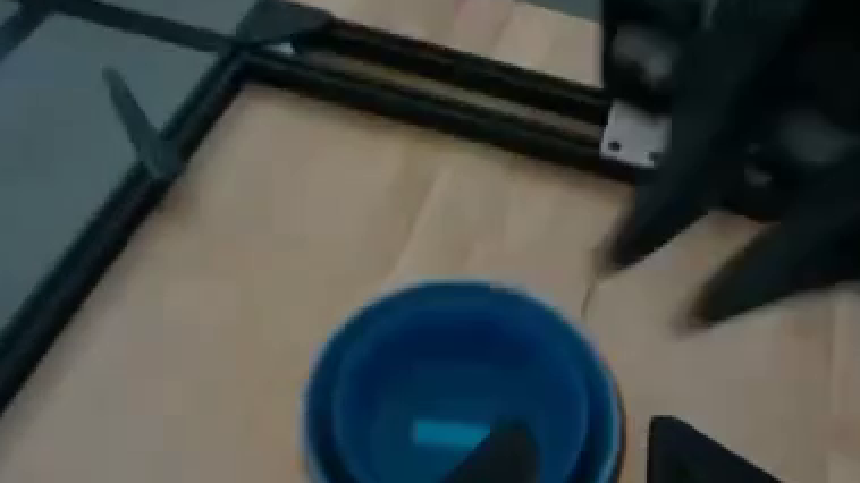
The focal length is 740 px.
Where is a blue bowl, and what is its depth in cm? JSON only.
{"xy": [459, 411], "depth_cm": 40.2}
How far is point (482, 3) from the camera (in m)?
0.642
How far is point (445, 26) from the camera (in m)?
0.619
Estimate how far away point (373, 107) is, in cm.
56.7
